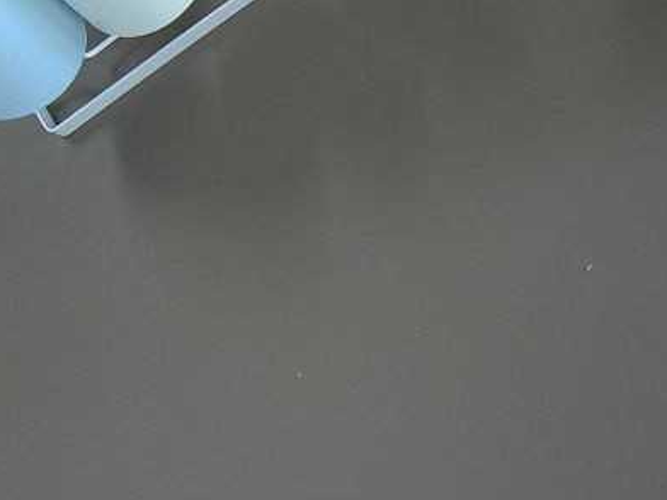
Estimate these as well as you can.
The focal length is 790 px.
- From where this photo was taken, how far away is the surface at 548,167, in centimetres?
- That's 40.9 cm.
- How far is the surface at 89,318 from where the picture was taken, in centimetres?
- I'd estimate 45.7 cm.
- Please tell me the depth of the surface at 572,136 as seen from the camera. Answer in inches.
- I'd say 16.0 in.
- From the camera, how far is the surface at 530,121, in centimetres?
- That's 41.2 cm.
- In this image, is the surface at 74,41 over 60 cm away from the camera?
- no
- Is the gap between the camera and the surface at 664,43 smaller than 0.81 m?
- yes
